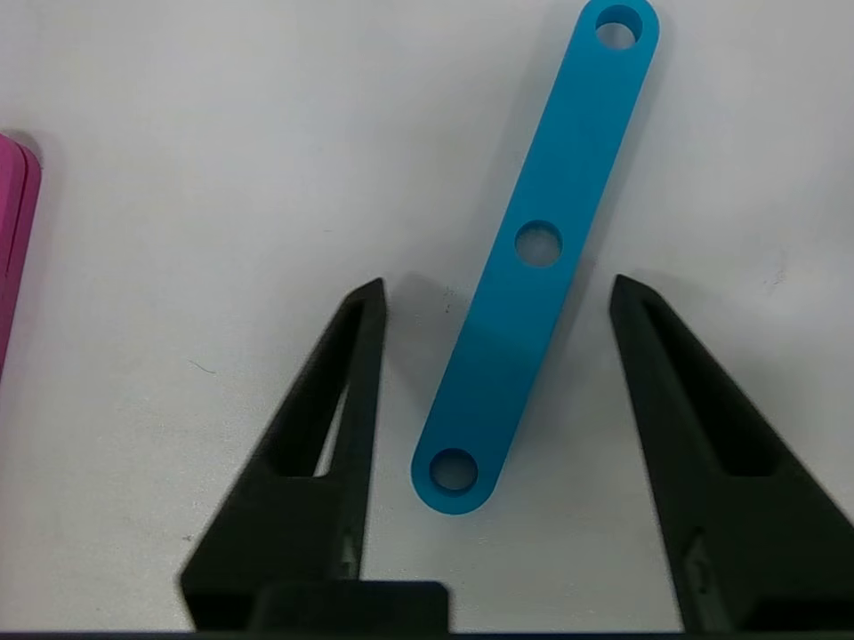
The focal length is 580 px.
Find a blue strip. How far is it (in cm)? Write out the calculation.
Pixel: (535, 257)
Edges: (495, 238), (575, 268)
Size in the image = sqrt((575 - 495)^2 + (268 - 238)^2) = 85 px
True size ≈ 1.8 cm
Distance = focal length * true size / size in the image = 580 * 1.8 / 85 = 12.3 cm
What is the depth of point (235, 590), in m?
0.073
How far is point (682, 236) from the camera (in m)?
0.129
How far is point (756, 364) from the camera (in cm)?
12.6
